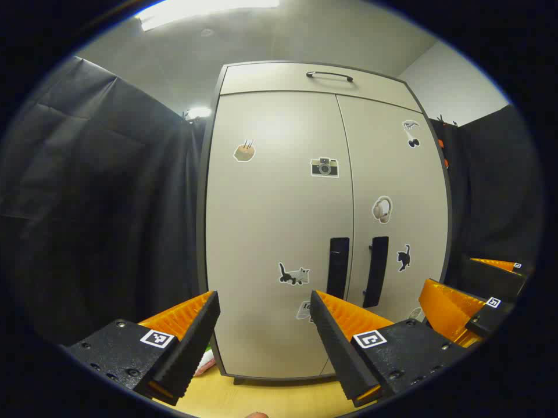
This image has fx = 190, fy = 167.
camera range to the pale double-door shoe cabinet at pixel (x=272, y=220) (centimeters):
29
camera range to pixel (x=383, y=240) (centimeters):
30
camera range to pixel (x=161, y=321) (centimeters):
7
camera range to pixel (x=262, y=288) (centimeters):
29
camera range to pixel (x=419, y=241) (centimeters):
30
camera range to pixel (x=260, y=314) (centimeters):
28
